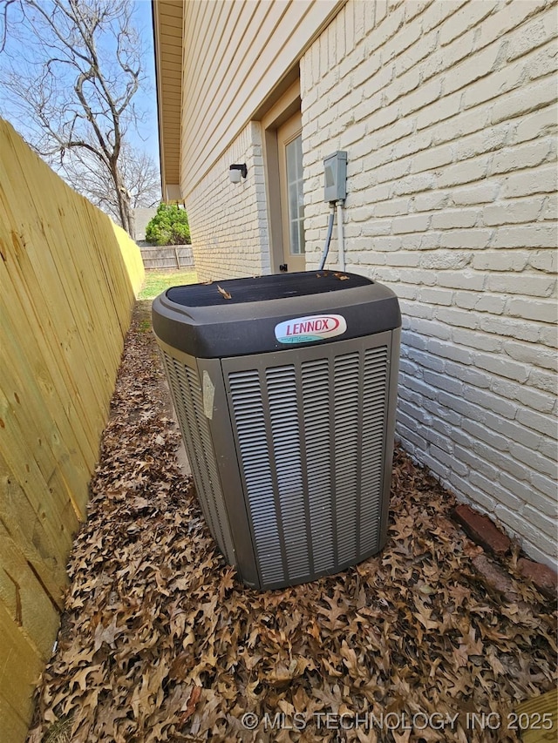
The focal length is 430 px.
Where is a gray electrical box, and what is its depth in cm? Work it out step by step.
Pixel: (336, 177)
Opposite edges: (334, 200), (337, 151)
Size in pixels = sqrt((337 - 334)^2 + (200 - 151)^2) = 49 px
Real size: about 28.1 cm
Depth = focal length * real size / size in pixels = 430 * 28.1 / 49 = 246.6 cm
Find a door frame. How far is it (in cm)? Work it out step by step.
Pixel: (273, 165)
Opposite edges: (271, 272), (297, 78)
Size in pixels = sqrt((297 - 271)^2 + (272 - 78)^2) = 196 px
Real size: about 170.0 cm
Depth = focal length * real size / size in pixels = 430 * 170.0 / 196 = 373.0 cm
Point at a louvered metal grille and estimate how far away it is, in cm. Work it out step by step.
Pixel: (313, 459)
Opposite edges: (302, 579), (325, 351)
Size in pixels = sqrt((325 - 302)^2 + (579 - 351)^2) = 229 px
Real size: about 80.6 cm
Depth = focal length * real size / size in pixels = 430 * 80.6 / 229 = 151.3 cm
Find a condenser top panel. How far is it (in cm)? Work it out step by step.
Pixel: (273, 313)
Opposite edges: (153, 321), (397, 302)
Size in pixels = sqrt((397 - 153)^2 + (321 - 302)^2) = 245 px
Real size: about 79.2 cm
Depth = focal length * real size / size in pixels = 430 * 79.2 / 245 = 139.0 cm
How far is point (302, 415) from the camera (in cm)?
144.6
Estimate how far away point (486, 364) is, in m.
1.787
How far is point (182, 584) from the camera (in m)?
1.730
